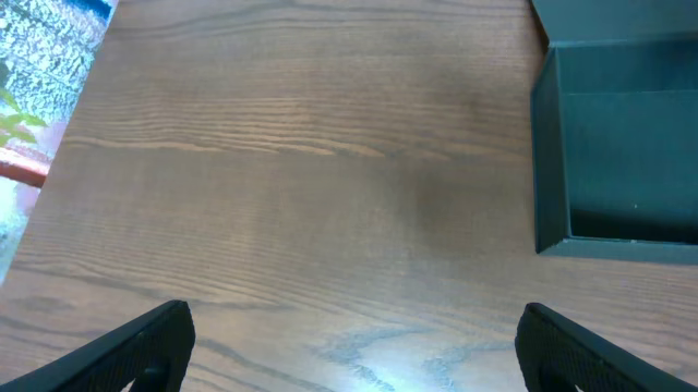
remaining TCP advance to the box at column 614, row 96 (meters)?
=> Roughly 0.310 meters
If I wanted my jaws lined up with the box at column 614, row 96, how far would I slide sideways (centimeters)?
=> 27.8 centimeters to the right
